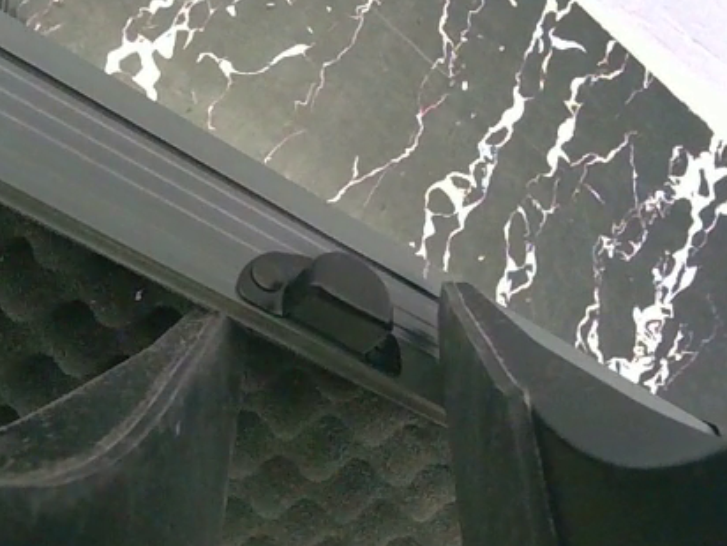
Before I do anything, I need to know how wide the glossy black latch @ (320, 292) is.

0.6 in

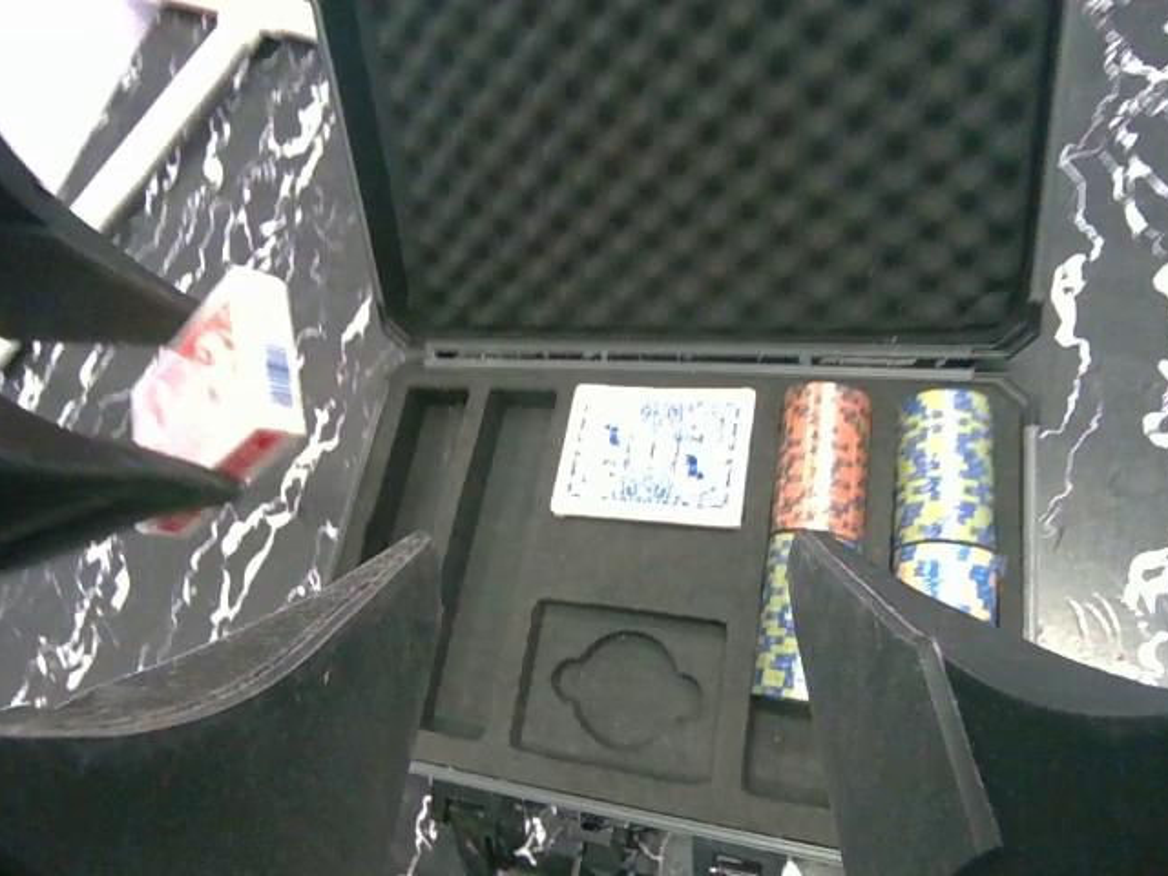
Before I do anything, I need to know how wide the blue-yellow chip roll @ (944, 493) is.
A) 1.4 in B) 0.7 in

A) 1.4 in

